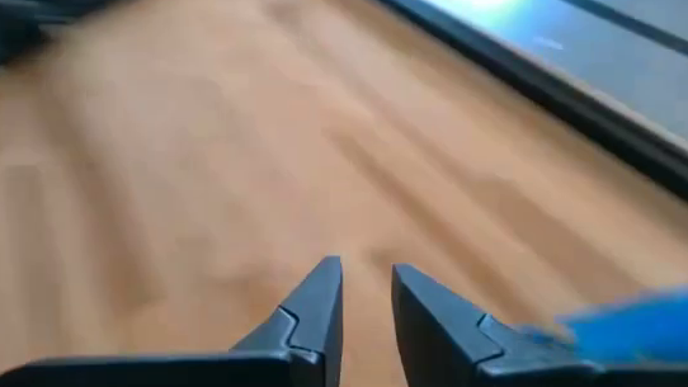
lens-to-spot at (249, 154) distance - 356 mm
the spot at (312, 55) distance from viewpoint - 419 mm
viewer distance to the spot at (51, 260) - 325 mm
